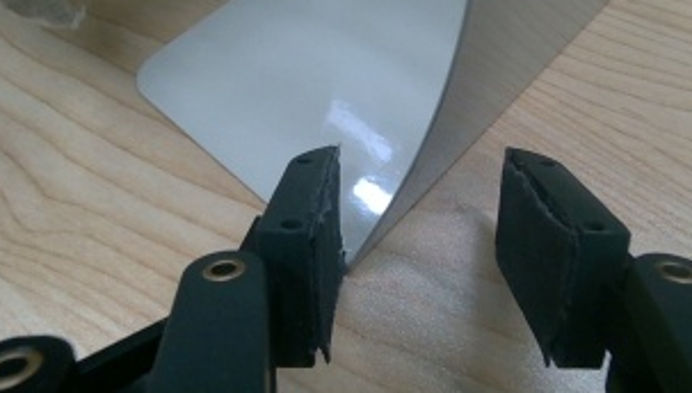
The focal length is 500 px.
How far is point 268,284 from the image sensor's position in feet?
0.221

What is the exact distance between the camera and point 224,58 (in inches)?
5.57

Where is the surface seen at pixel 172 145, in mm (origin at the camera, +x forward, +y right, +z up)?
(129, -44, 13)

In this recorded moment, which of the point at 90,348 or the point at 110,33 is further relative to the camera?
the point at 110,33

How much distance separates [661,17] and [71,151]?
16.7 centimetres

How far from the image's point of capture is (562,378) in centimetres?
9.5

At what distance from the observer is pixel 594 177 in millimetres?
114

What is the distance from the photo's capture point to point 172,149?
0.128 m

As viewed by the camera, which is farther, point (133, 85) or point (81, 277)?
point (133, 85)

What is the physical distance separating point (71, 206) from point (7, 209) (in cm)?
1.6

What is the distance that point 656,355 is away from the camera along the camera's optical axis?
0.054 meters

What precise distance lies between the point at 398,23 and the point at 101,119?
85 millimetres

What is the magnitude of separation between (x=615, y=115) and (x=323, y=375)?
9.5cm

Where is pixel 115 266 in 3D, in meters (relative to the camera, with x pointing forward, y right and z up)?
(0.115, -0.051, -0.015)

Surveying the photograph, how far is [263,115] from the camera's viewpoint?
131mm

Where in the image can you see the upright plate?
(560,3)

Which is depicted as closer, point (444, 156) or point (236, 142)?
point (444, 156)

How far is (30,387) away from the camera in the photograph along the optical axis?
51 millimetres
